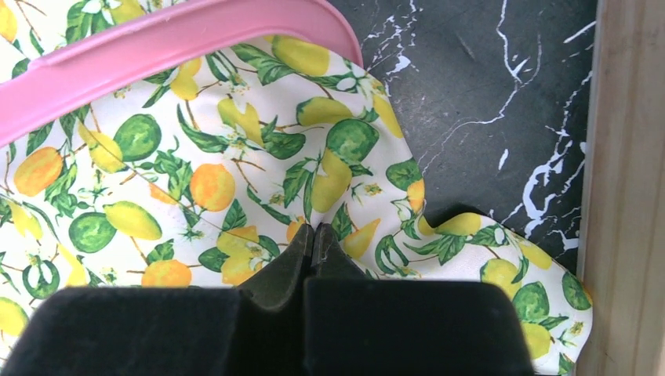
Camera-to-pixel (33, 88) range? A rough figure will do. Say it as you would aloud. Four inches
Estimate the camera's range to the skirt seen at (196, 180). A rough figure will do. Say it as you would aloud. Six inches
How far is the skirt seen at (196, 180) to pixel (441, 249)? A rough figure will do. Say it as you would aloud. Five inches
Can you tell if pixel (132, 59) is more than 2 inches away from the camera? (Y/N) Y
